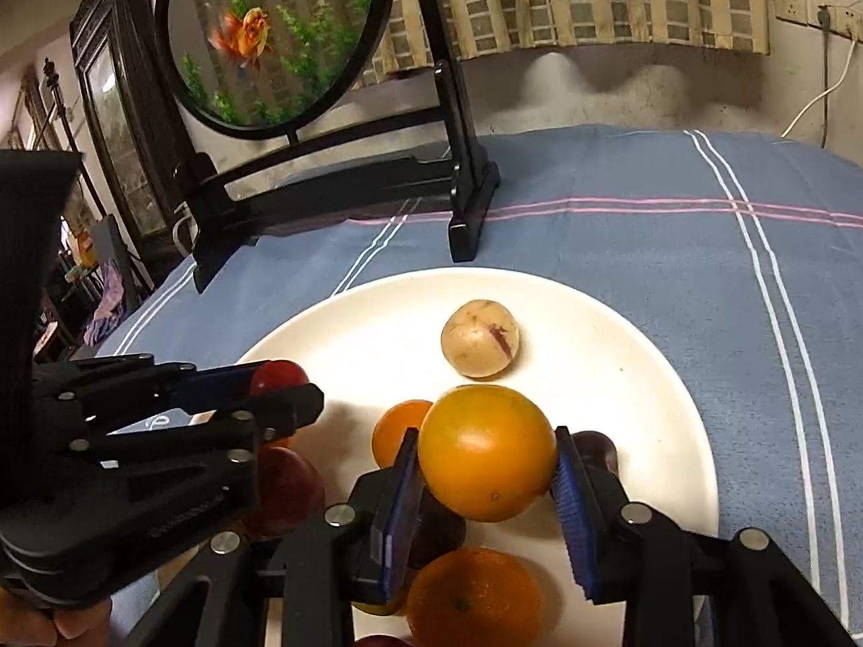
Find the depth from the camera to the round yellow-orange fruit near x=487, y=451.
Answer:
0.093 m
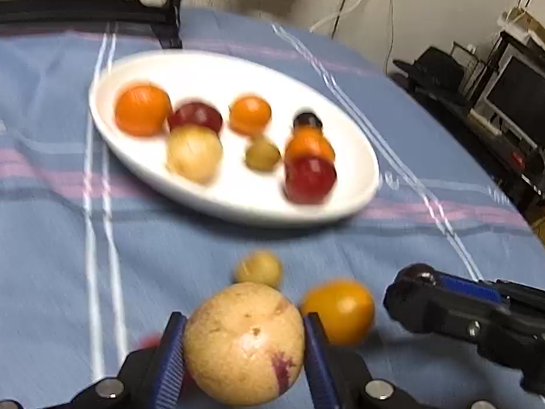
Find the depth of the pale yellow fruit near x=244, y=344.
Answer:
0.098 m
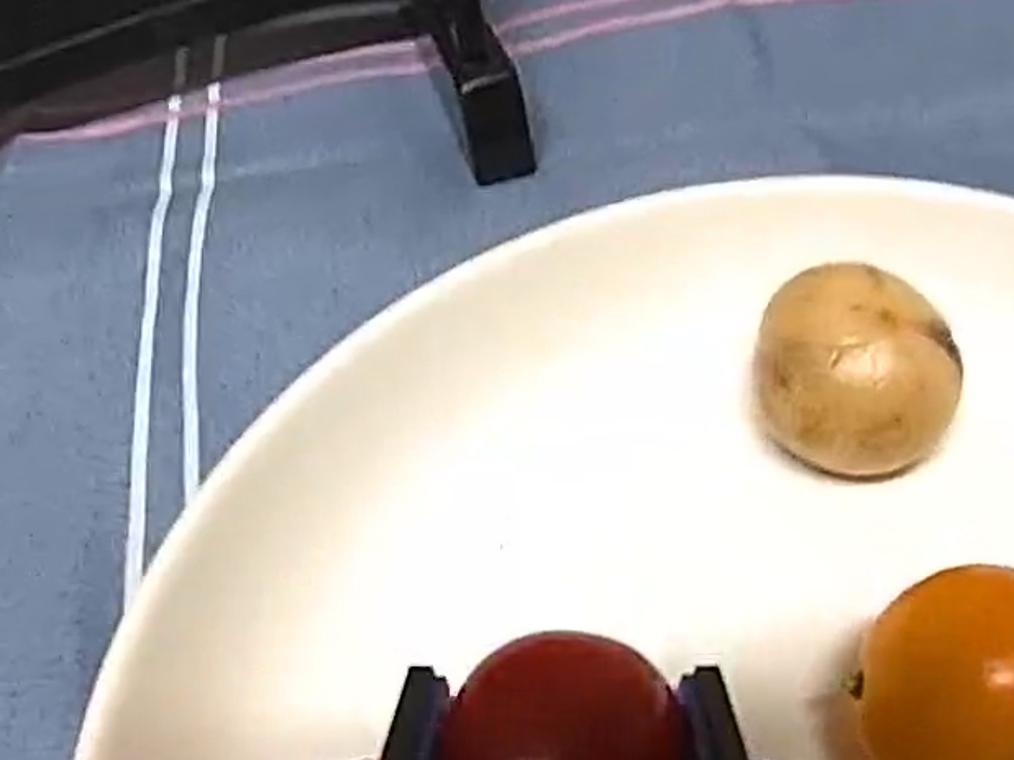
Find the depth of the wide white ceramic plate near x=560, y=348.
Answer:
0.190 m
